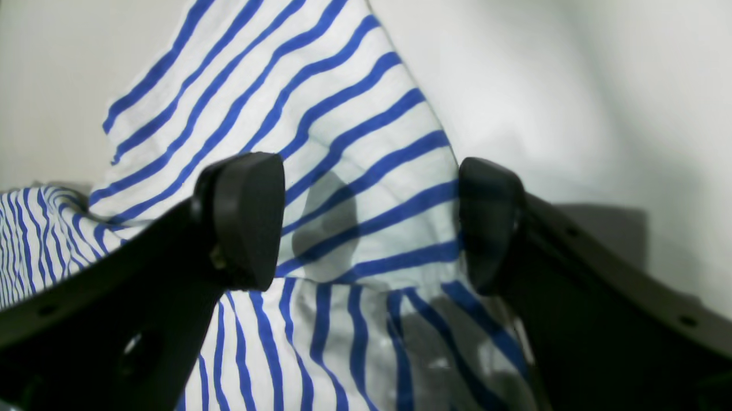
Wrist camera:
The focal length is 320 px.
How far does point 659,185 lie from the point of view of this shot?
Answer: From where the picture was taken, point 659,185 is about 91 millimetres away.
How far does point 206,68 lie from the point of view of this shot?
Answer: From where the picture was taken, point 206,68 is about 163 millimetres away.
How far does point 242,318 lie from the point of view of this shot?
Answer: From where the picture was taken, point 242,318 is about 156 millimetres away.
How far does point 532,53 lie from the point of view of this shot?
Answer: From where the picture was taken, point 532,53 is about 103 millimetres away.
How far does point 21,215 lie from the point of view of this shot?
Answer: From where the picture was taken, point 21,215 is about 251 millimetres away.
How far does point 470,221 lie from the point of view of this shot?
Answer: From where the picture was taken, point 470,221 is about 91 millimetres away.
